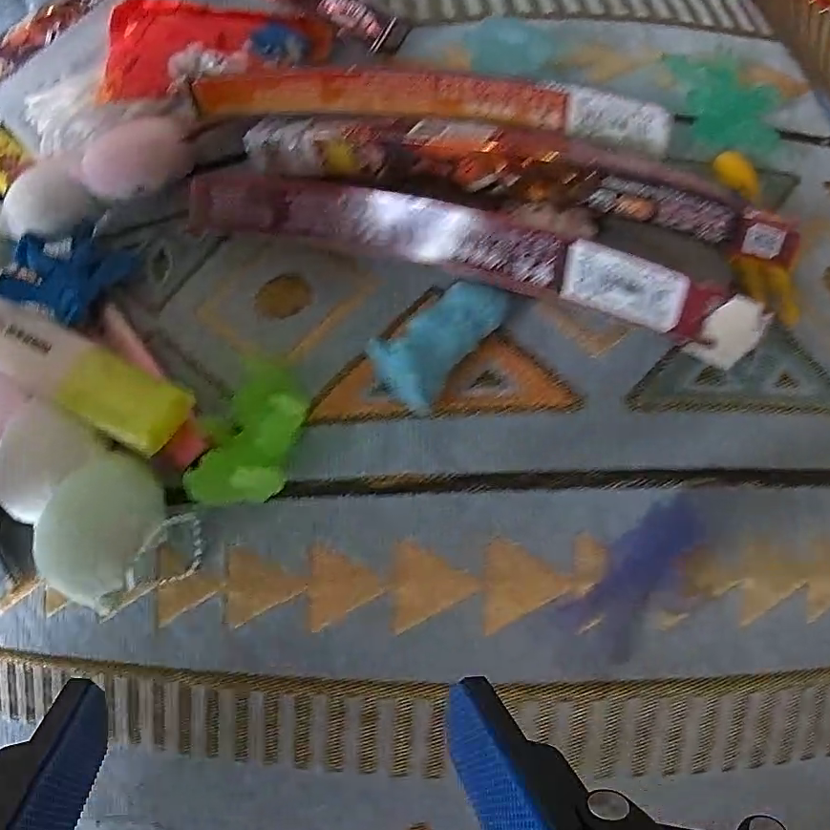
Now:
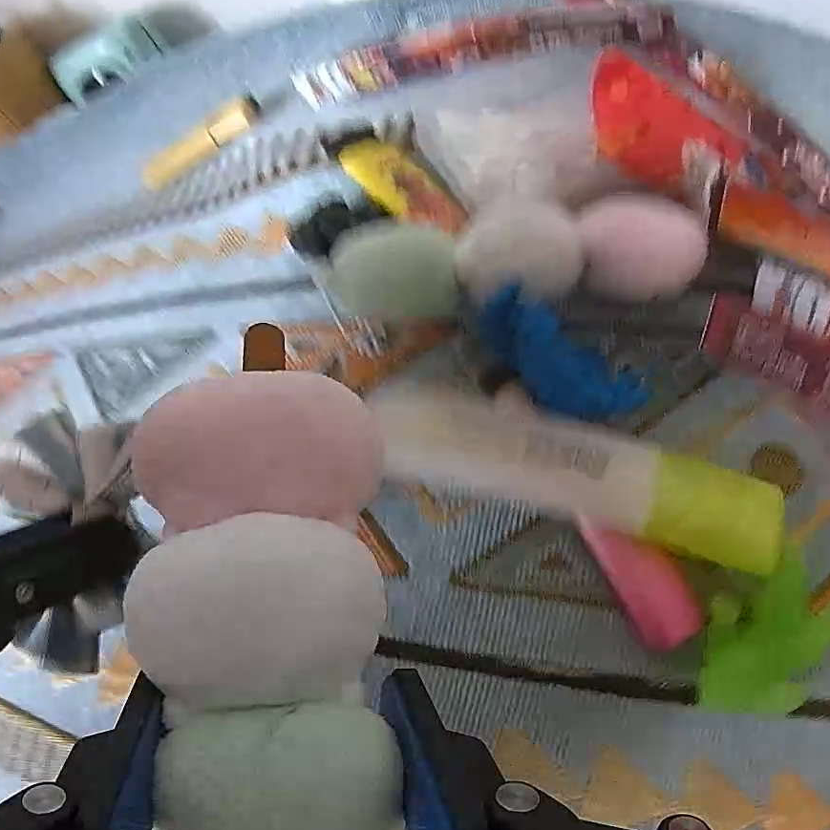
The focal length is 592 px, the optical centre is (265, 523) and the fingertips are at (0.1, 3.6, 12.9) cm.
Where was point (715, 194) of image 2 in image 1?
[191, 90]
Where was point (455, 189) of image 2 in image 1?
[34, 157]
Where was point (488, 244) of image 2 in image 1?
[14, 205]
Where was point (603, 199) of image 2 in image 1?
[111, 129]
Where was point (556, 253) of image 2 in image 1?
[63, 198]
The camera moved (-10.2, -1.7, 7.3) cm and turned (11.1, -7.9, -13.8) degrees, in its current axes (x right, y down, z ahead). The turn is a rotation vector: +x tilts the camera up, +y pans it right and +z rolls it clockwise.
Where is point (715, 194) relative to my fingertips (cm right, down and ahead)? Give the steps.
Match in image 1: (191, 90)
Lens distortion: too large to triangulate
Depth ≈ 11.9 cm
Right of the camera ≈ 13.7 cm
Down from the camera ≈ -10.1 cm
From the fingertips = (right, down, depth) - fingertips = (13.7, -10.1, 11.9) - (0.1, 3.6, 12.9) = (13.6, -13.7, -1.0) cm
Between the fingers? no
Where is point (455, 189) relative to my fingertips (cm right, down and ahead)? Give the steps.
Match in image 1: (34, 157)
Lens distortion: too large to triangulate
Depth ≈ 18.1 cm
Right of the camera ≈ 6.9 cm
Down from the camera ≈ -12.1 cm
From the fingertips = (right, down, depth) - fingertips = (6.9, -12.1, 18.1) - (0.1, 3.6, 12.9) = (6.8, -15.7, 5.2) cm
Between the fingers? no
